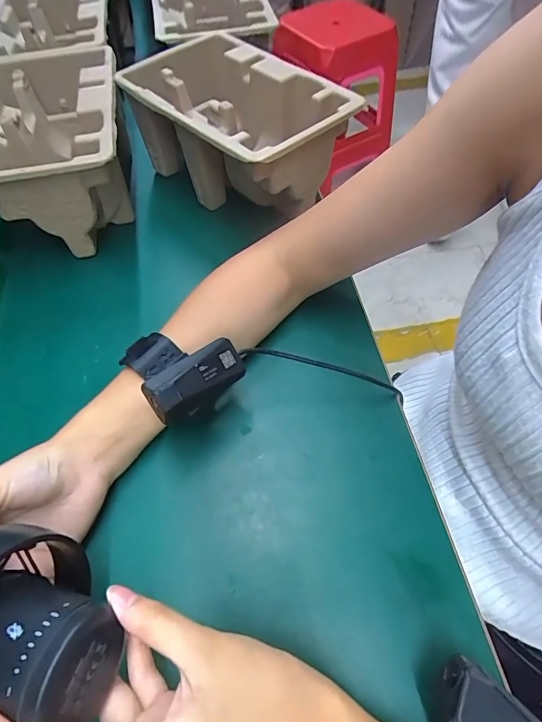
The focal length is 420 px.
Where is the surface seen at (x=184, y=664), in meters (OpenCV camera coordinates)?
(-0.039, 0.136, 0.190)

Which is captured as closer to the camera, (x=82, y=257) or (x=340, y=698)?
(x=340, y=698)

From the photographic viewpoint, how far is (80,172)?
35.6 centimetres

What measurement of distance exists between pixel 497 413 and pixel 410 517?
0.097 m

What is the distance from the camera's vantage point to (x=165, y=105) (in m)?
0.397

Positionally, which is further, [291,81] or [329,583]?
[291,81]

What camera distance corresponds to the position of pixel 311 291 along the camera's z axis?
0.377m

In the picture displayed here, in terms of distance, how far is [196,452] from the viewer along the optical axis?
0.327 metres

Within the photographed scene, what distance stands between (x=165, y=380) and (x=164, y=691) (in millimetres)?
168

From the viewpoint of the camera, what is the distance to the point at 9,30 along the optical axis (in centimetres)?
50.7

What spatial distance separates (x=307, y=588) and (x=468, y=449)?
0.175 meters

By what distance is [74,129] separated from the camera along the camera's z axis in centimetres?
49.0

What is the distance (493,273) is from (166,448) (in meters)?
0.258

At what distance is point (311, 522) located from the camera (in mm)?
304

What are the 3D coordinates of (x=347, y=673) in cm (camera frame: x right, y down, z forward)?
(4.6, 18.8, 25.4)

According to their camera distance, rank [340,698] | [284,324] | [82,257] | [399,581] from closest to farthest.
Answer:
[340,698], [399,581], [284,324], [82,257]

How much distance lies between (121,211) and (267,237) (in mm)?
184

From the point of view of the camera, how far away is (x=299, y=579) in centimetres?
28.6

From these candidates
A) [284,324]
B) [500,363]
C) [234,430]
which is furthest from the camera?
[284,324]

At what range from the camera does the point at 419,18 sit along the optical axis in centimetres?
166.3

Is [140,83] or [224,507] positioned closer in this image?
[224,507]

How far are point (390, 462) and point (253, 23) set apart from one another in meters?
0.518

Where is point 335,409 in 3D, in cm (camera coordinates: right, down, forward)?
(5.3, 4.0, 35.0)
